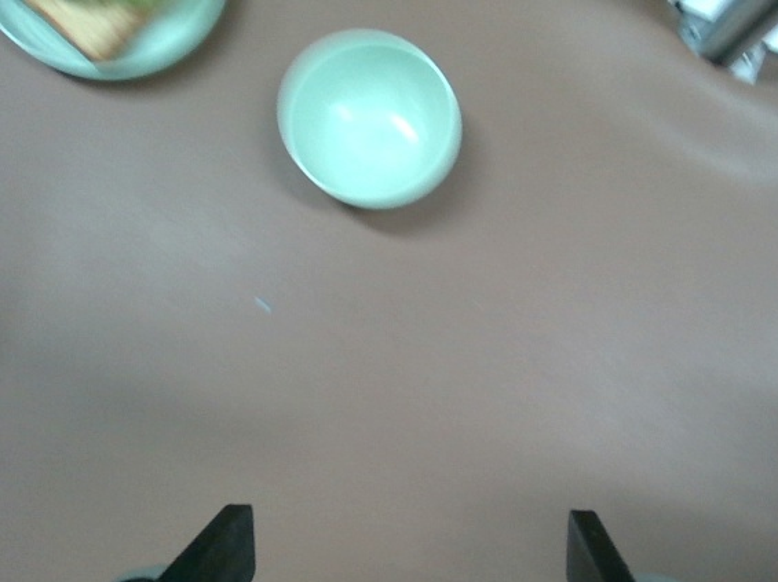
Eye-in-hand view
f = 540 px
[INFO] Vertical end effector aim correction toward the green bowl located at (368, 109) (wrist cam): up
[INFO] the green bowl left-right offset from the jaws: left by 5.5 cm
[INFO] the green bowl depth estimate: 45.0 cm
